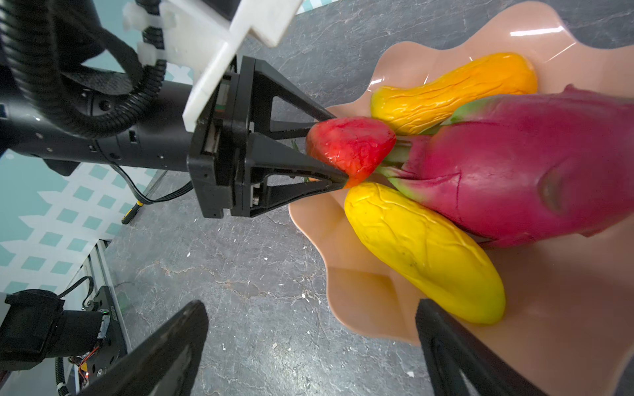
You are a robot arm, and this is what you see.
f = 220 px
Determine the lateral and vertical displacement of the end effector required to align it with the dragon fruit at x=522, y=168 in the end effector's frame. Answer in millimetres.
Right 108 mm; up 46 mm.
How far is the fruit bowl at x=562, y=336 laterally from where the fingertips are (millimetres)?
Right 117 mm.
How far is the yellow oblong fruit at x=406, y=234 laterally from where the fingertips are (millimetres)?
Right 62 mm.
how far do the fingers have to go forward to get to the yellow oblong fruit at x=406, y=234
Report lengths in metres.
About 0.053 m.
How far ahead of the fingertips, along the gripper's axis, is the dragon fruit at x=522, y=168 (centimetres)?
About 4.1 cm.
